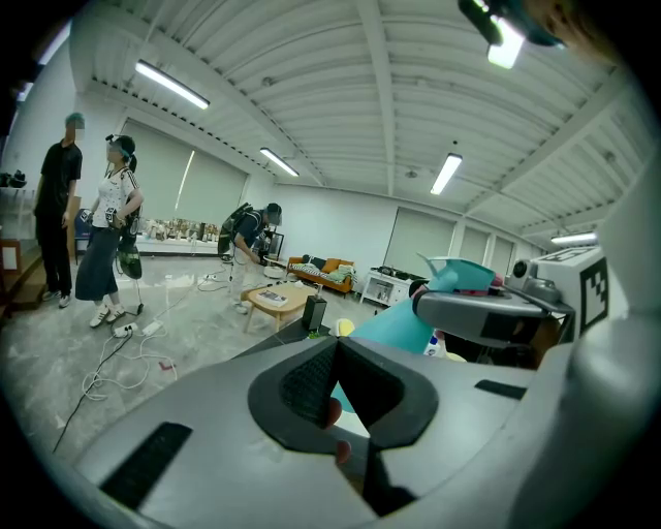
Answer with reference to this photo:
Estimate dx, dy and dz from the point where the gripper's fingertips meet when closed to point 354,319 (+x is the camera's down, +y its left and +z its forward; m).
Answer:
(0.904, -0.365, 2.407)

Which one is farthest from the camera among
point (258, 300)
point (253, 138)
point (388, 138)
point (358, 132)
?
point (253, 138)

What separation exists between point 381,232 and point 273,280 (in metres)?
2.783

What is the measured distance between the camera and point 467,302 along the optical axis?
0.283 feet

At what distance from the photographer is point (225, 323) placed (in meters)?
1.443

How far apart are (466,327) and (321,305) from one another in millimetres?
532

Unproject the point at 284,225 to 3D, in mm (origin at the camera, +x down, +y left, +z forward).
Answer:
(-1100, 1420, 4433)

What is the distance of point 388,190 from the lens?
3240 mm

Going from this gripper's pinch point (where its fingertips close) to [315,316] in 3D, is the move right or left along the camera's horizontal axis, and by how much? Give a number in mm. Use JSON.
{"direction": "left", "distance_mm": 74}

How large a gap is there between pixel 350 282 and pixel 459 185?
2.982 meters

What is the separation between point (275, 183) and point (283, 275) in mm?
3088

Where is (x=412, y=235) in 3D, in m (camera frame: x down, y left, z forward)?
(-0.694, -1.991, 3.606)

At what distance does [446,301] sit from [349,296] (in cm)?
363.3

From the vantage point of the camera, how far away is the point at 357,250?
3904 mm

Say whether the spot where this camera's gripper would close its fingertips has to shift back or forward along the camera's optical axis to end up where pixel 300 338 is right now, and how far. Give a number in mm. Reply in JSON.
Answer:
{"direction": "forward", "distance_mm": 407}

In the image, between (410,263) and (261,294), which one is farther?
(410,263)

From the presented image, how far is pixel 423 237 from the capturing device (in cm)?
352.7

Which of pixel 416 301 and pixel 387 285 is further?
pixel 387 285

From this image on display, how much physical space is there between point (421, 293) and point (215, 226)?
15.648 ft

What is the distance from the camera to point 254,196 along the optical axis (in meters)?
4.125

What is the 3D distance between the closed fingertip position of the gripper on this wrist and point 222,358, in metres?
1.497

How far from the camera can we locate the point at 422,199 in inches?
127.55

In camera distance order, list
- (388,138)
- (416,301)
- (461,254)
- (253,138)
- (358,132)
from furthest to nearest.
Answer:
(461,254), (253,138), (358,132), (388,138), (416,301)

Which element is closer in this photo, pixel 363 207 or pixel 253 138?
pixel 253 138

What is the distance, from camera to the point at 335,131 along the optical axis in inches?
78.61

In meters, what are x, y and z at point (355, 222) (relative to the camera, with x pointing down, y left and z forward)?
(-1.032, -0.594, 3.895)

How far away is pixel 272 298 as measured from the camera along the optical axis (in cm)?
135.9
